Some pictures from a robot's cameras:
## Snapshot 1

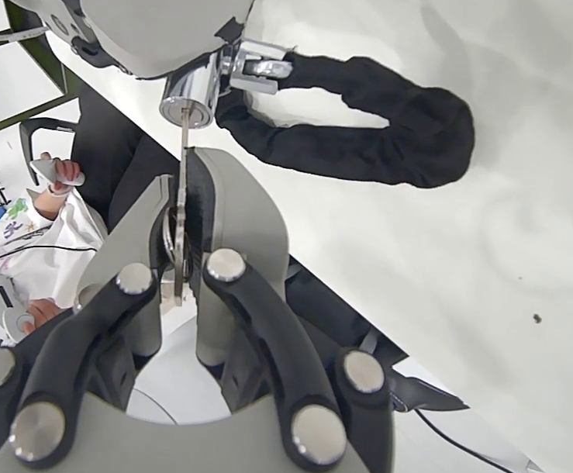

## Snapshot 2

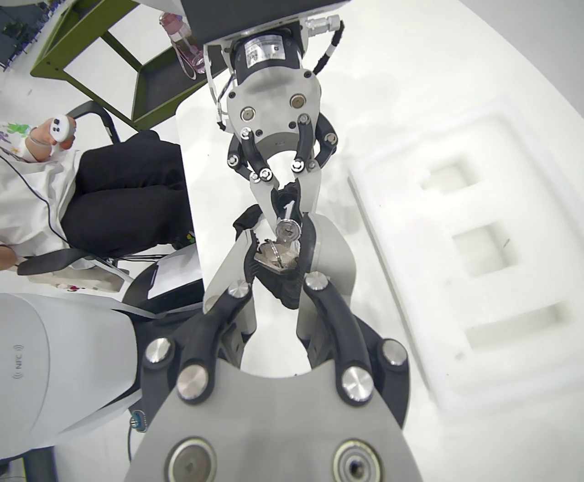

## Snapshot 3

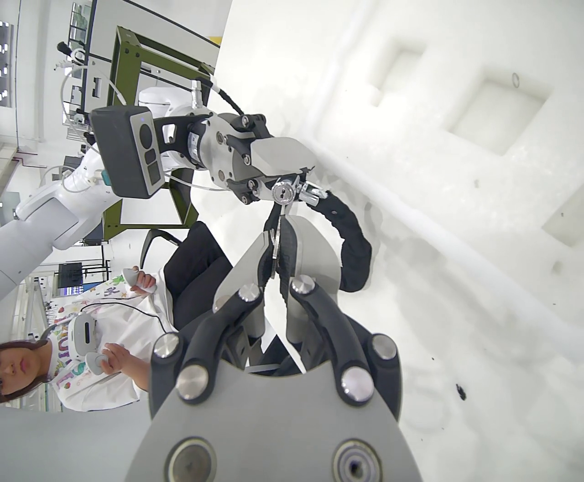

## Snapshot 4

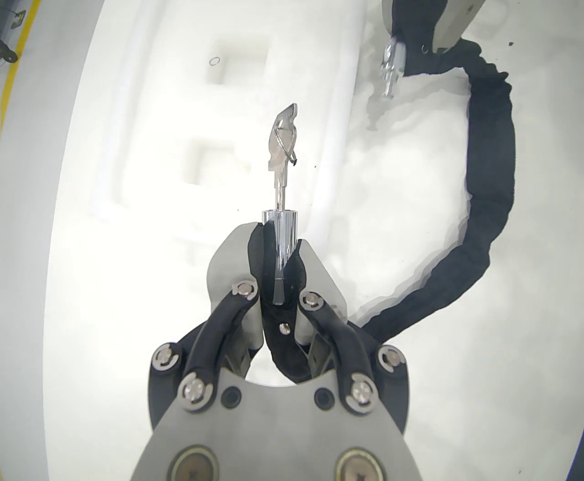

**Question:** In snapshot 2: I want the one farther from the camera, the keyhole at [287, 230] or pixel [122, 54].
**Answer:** Pixel [122, 54]

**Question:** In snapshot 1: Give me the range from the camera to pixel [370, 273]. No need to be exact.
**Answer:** 0.33 m

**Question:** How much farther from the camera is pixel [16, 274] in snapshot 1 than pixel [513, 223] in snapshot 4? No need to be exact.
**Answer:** 0.60 m

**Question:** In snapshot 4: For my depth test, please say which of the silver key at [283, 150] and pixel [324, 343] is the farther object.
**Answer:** The silver key at [283, 150]

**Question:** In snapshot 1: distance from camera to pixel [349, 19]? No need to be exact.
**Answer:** 0.20 m

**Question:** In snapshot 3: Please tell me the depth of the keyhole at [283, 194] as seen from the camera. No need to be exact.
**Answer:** 0.17 m

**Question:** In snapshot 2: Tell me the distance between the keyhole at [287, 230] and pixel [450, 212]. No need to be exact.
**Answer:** 0.21 m

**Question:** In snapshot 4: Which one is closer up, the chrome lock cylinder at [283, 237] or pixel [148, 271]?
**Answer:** The chrome lock cylinder at [283, 237]

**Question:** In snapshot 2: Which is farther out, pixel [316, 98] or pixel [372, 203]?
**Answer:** Pixel [372, 203]

